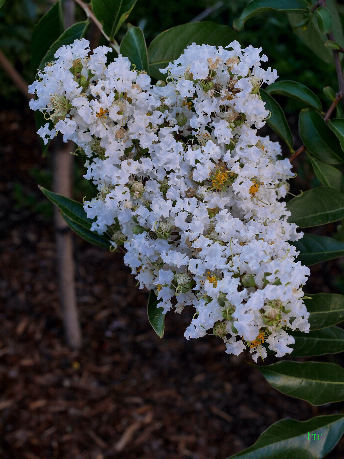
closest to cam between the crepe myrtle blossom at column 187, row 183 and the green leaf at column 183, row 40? the crepe myrtle blossom
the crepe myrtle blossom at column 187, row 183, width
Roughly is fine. 12 centimeters
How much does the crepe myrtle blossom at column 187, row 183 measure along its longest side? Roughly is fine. 22 centimeters
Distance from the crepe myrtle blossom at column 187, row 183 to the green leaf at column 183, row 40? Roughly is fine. 12 centimeters
